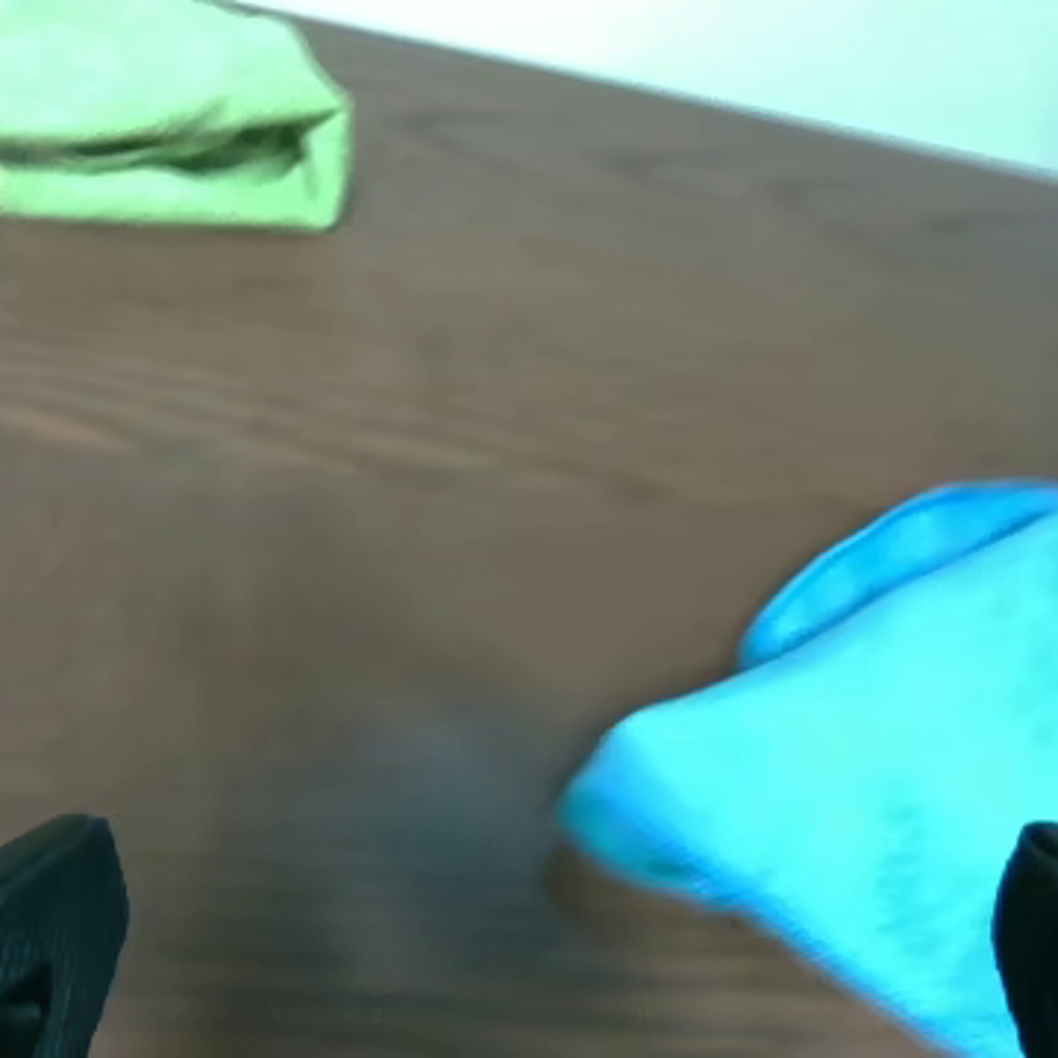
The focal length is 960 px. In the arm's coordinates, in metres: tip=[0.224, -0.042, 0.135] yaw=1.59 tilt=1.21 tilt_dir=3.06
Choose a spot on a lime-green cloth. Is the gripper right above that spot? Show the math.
Lime-green cloth: at (154, 113)
Where the gripper would land: below the image
Gap right in the image: about -0.124 m
Gap up in the image: about 0.305 m
Image right, in the arm's axes = (cos(yaw), sin(yaw)) = (cos(1.59), sin(1.59)) = (-0.019, 1.000)
Image up, in the arm's axes = (-sin(yaw), cos(yaw)) = (-1.000, -0.019)
Move = gap right * image right + gap up * image up = -0.124 * (-0.019, 1.000) + 0.305 * (-1.000, -0.019) = (-0.303, -0.130) m
Goal = tip + move = (0.224, -0.042) + (-0.303, -0.130) = (-0.079, -0.172) m
Length of the move = sqrt((-0.303)^2 + (-0.130)^2) = 0.330 m
Lined up (within 0.02 m)? 0.330 >= 0.02, so no
